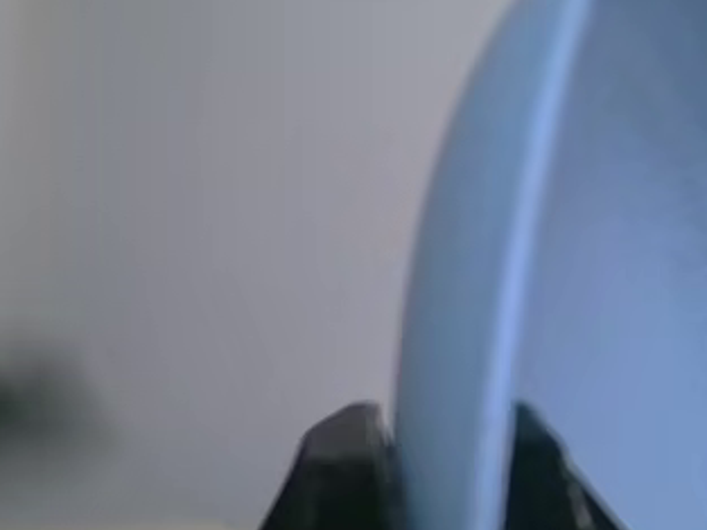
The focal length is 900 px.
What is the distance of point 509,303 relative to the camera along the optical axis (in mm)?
68

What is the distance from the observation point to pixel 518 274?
69 millimetres

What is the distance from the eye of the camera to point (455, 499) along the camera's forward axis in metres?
0.066

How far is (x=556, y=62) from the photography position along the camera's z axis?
77 mm

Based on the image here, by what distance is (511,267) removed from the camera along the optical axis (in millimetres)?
69

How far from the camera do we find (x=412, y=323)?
0.076m

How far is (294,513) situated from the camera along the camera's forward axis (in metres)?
0.067

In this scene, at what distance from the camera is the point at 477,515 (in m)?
0.064
